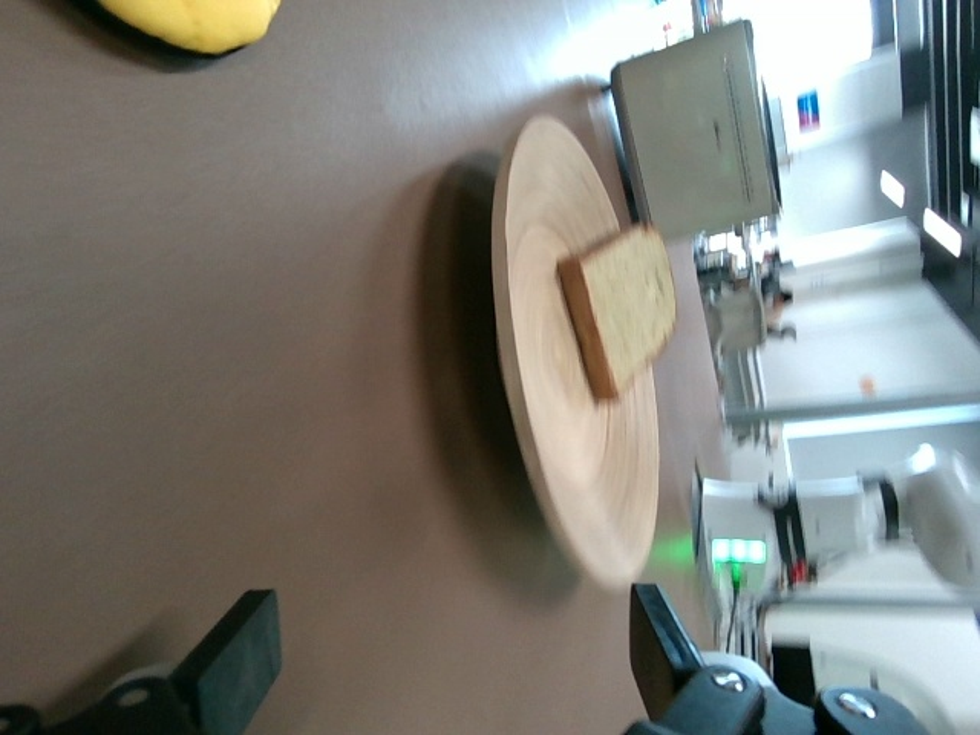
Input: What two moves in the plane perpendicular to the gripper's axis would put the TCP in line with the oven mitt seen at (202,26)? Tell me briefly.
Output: Move 7.1 cm left and 15.8 cm up.
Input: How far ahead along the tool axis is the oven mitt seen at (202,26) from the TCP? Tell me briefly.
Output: 1.3 cm more.
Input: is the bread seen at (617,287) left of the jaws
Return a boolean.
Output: False
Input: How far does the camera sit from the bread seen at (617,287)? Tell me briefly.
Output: The depth is 44.0 cm.
